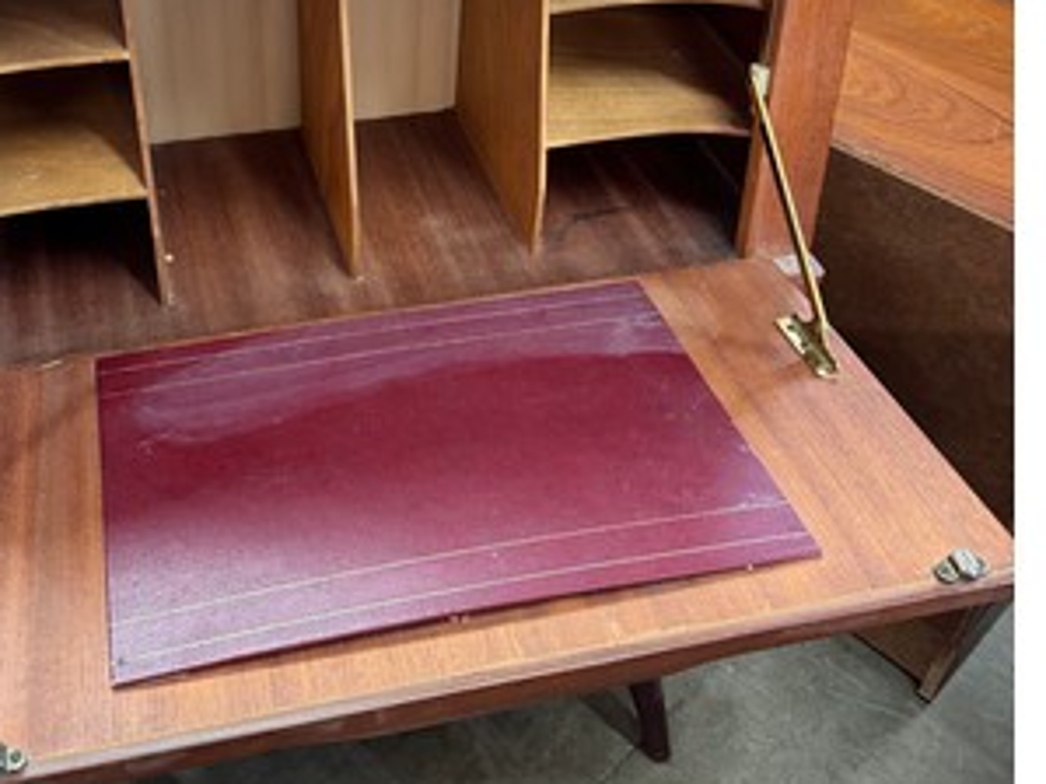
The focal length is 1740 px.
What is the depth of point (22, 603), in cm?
100.1
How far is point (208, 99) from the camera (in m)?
1.378
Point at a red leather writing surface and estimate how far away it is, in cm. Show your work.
Position in the image: (414, 474)
Opposite edges: (106, 509), (736, 432)
Apparent span = sqrt((736 - 106)**2 + (509 - 432)**2) = 635 px
True span ~ 39.0 cm
Distance = focal length * true span / apparent span = 1740 * 39.0 / 635 = 106.9 cm
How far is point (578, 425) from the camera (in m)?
1.102
